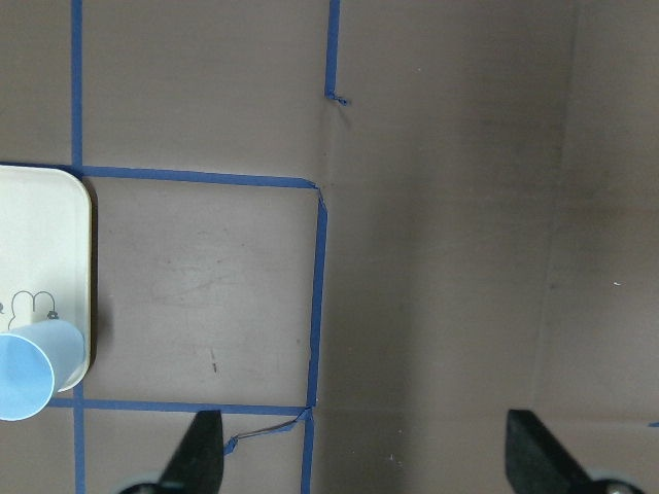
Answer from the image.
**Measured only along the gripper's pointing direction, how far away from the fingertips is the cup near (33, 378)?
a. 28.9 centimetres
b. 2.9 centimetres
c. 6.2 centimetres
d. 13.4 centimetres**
a

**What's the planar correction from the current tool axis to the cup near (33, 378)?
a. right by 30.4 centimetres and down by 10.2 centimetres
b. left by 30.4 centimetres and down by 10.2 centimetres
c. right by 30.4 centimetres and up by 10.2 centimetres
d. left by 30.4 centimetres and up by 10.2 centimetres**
b

